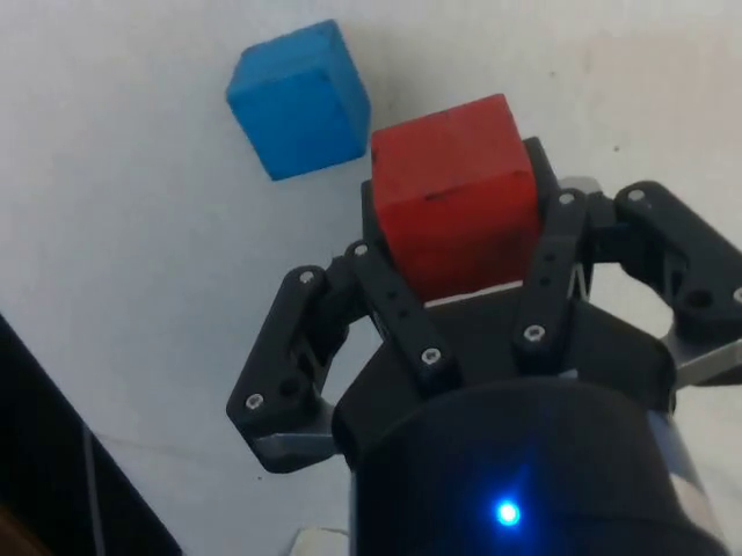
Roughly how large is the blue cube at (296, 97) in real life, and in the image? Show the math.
True span: about 6.6 cm
Opposite edges: (276, 39), (321, 167)
Apparent span = sqrt((321 - 276)^2 + (167 - 39)^2) = 136 px
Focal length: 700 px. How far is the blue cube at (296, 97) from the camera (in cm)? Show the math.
Depth = focal length * true span / apparent span = 700 * 6.6 / 136 = 34.0 cm
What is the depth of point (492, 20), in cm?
33.7
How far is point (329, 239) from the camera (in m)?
0.434
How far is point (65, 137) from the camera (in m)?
0.396
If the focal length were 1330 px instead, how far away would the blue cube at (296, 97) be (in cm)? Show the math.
Depth = focal length * true span / apparent span = 1330 * 6.6 / 136 = 64.5 cm
